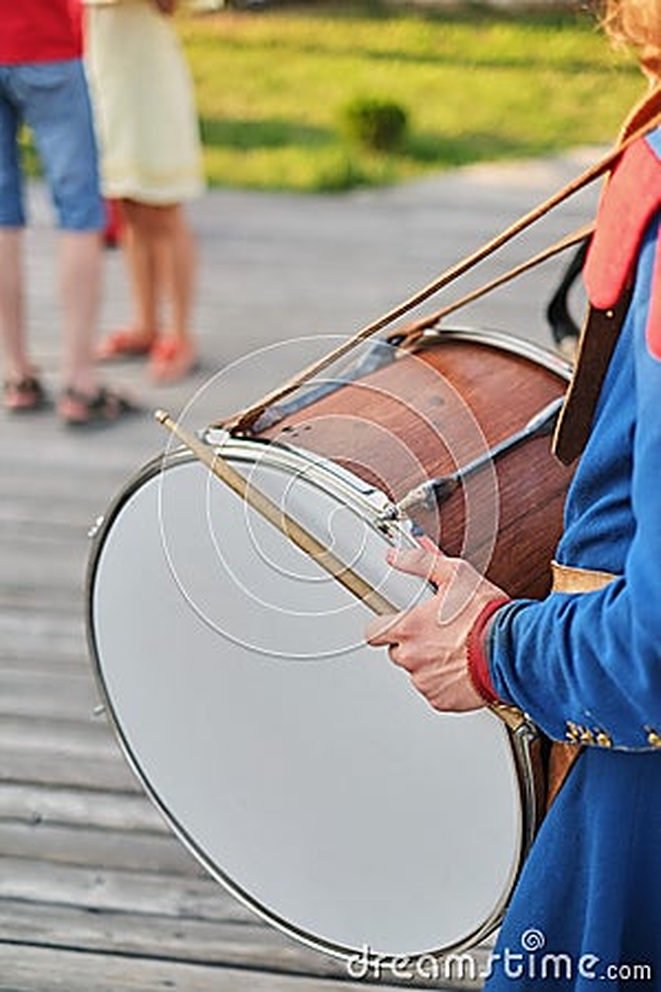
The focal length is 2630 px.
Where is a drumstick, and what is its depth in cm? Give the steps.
Pixel: (305, 538)
Endpoints: (155, 415), (521, 728)
Apparent size = sqrt((521 - 155)^2 + (728 - 415)^2) = 482 px
Physical size: about 43.3 cm
Depth = focal length * physical size / apparent size = 2630 * 43.3 / 482 = 236.3 cm
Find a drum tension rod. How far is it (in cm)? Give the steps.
Pixel: (472, 468)
Endpoints: (380, 519), (562, 402)
Apparent size = sqrt((562 - 380)^2 + (519 - 402)^2) = 216 px
Physical size: about 19.6 cm
Depth = focal length * physical size / apparent size = 2630 * 19.6 / 216 = 238.6 cm
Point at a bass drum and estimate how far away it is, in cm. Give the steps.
Pixel: (305, 669)
Endpoints: (305, 408), (340, 955)
Apparent size = sqrt((340 - 305)^2 + (955 - 408)^2) = 548 px
Physical size: about 52.8 cm
Depth = focal length * physical size / apparent size = 2630 * 52.8 / 548 = 253.4 cm
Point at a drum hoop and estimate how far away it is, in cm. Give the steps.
Pixel: (404, 532)
Endpoints: (307, 453), (347, 960)
Apparent size = sqrt((347 - 307)^2 + (960 - 453)^2) = 509 px
Physical size: about 45.8 cm
Depth = focal length * physical size / apparent size = 2630 * 45.8 / 509 = 236.6 cm
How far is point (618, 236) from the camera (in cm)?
198.7
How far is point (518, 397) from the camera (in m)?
2.653
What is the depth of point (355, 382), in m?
2.560
